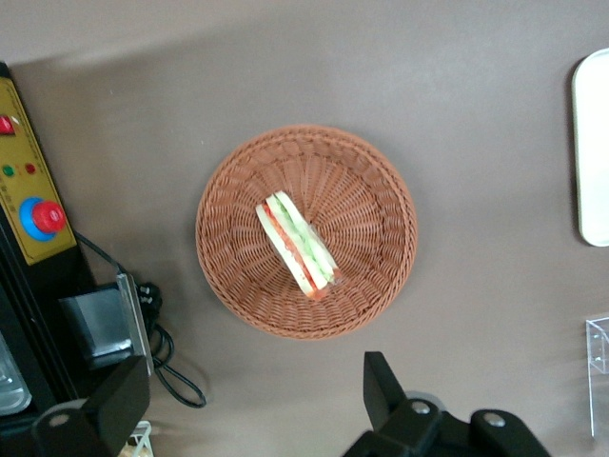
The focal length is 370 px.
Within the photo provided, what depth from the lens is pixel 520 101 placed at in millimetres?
493

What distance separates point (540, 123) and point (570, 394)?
44.1 cm

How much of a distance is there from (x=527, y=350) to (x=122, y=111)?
0.707 metres

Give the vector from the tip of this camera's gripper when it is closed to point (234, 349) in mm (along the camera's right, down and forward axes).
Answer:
(-105, 135, 430)

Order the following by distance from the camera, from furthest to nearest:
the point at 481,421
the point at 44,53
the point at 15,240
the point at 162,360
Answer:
the point at 162,360 > the point at 44,53 > the point at 15,240 > the point at 481,421

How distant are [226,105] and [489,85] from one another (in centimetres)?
35.3

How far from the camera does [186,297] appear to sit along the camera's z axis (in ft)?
1.879

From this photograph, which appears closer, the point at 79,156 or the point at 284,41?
the point at 284,41

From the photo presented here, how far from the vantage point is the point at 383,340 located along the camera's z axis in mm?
584

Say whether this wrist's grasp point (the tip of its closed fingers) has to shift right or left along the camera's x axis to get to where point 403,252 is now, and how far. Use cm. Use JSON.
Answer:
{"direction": "right", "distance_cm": 14.2}

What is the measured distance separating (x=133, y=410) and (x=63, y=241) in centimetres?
48.5

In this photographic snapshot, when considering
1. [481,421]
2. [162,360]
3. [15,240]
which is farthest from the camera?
[162,360]

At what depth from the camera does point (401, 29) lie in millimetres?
475

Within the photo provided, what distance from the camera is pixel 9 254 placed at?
1.406 feet

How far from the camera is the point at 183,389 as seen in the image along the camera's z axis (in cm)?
61.4

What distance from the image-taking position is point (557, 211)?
52.9 centimetres

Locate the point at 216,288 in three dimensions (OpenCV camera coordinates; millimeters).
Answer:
(-126, 77, 512)

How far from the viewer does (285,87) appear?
1.621 feet

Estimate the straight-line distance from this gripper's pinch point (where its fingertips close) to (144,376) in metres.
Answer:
0.055

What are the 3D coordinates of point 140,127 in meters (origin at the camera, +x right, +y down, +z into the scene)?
(-0.232, -0.148, 0.511)

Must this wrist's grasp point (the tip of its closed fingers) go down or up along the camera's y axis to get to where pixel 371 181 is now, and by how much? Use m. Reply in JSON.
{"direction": "up", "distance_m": 0.123}

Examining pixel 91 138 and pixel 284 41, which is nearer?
pixel 284 41

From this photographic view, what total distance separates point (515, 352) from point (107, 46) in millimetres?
748

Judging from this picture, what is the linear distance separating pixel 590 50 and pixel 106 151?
664 millimetres

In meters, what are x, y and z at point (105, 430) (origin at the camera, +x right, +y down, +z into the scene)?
(-0.061, 0.060, 0.112)

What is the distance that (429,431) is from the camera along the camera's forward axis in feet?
0.312

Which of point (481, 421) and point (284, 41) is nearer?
point (481, 421)
